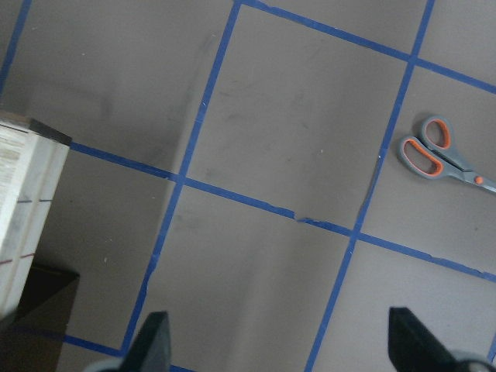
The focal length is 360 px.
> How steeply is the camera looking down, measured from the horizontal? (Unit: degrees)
86 degrees
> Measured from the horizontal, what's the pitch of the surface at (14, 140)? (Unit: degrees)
62 degrees
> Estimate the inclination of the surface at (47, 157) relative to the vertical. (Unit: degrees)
1 degree
